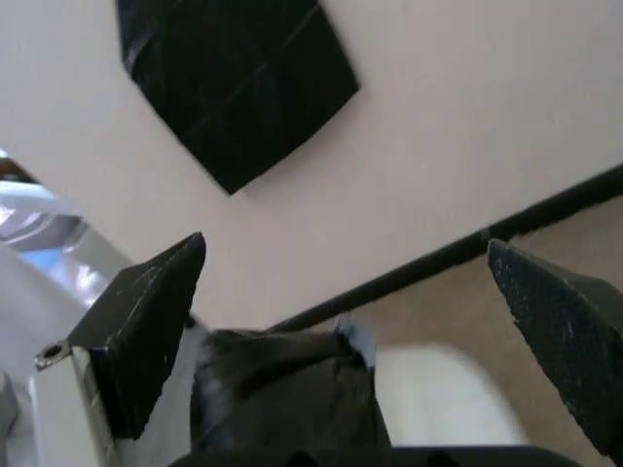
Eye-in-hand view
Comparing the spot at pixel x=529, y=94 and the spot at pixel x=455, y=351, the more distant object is the spot at pixel x=455, y=351.
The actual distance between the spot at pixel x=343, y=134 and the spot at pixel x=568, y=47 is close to 33.0 cm.
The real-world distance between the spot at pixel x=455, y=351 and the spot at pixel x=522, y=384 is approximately 12.2 cm.
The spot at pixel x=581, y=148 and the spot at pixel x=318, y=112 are 43.4 cm apart.
